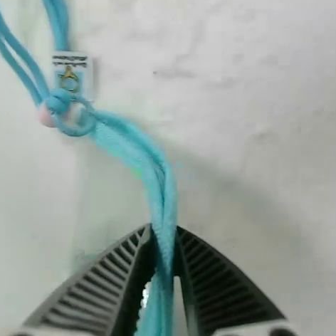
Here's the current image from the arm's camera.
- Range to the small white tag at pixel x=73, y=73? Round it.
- 21 centimeters
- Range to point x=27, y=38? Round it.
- 22 centimeters
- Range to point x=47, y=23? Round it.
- 21 centimeters
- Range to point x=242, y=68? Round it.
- 17 centimeters
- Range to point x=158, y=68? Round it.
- 19 centimeters
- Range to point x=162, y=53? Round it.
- 19 centimeters
